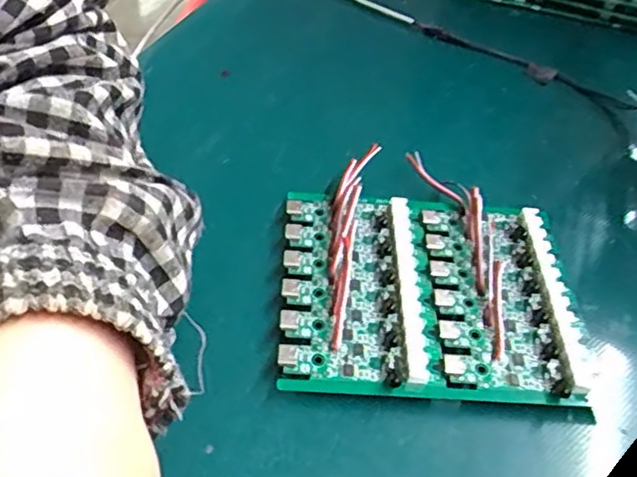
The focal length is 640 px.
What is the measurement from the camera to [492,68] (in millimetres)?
416

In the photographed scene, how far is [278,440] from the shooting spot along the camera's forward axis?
22.8 centimetres

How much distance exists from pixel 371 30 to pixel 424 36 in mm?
42

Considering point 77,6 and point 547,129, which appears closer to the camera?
point 77,6

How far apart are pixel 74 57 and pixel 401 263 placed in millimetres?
151

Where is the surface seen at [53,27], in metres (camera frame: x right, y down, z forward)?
(-0.093, -0.074, 0.224)

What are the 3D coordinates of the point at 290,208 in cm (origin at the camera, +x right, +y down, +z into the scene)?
(-1.3, -1.4, 29.3)

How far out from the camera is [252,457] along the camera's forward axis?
22.2 cm

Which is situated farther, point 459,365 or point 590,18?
point 590,18

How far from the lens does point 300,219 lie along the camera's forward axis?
0.29 m

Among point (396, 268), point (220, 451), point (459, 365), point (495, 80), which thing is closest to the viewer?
point (220, 451)

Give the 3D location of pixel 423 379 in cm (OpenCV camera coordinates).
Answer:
(3.9, 5.2, 23.6)

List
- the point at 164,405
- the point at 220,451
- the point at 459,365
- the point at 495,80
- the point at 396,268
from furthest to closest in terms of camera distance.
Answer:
the point at 495,80 → the point at 396,268 → the point at 459,365 → the point at 220,451 → the point at 164,405

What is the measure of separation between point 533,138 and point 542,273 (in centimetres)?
18.4

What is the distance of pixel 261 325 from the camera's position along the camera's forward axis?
0.26 m

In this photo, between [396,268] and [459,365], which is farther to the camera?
[396,268]

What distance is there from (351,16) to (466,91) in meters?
0.10

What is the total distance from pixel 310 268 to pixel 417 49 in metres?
0.22

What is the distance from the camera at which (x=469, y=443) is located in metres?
0.23

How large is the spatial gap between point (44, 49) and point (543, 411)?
0.23 metres

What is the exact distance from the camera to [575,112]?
0.40 m

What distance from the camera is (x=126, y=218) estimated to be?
188 mm

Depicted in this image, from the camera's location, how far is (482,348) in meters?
0.25
